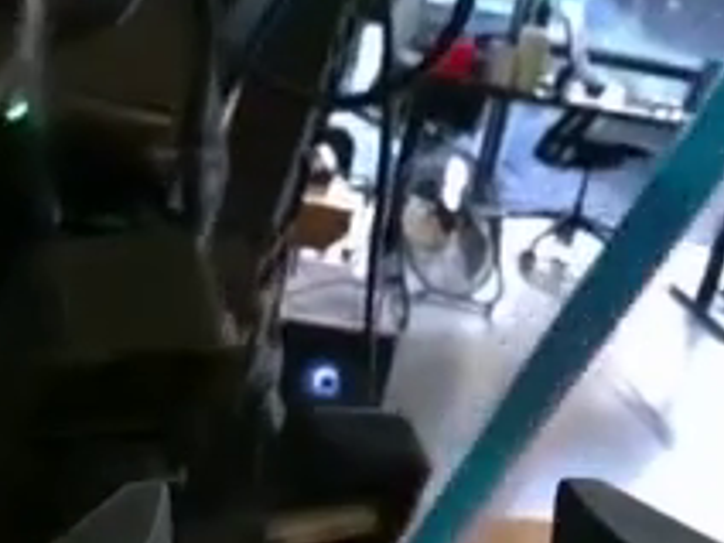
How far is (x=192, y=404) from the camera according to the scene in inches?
11.07

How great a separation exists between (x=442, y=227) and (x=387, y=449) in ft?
12.004

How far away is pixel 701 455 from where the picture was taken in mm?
3108

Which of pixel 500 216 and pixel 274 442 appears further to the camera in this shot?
pixel 500 216

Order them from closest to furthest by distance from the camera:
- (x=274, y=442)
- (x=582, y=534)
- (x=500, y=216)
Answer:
(x=582, y=534) < (x=274, y=442) < (x=500, y=216)

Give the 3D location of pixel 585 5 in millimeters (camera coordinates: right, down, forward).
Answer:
(847, -1014, 4414)

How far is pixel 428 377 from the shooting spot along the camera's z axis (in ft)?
10.568

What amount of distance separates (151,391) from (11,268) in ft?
0.149

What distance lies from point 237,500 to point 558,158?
3965 millimetres

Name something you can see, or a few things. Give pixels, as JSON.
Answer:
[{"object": "blue utensil", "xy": [630, 257]}]

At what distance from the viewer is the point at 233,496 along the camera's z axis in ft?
0.930

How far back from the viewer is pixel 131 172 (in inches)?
12.66

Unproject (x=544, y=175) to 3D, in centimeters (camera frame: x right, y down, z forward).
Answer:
(65.5, -34.2, 414.3)

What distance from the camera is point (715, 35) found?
446.4 centimetres

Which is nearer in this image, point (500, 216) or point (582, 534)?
point (582, 534)

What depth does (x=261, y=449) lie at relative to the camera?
30.4 centimetres

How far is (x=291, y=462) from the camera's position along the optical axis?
308mm

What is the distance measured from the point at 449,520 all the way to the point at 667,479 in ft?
9.508
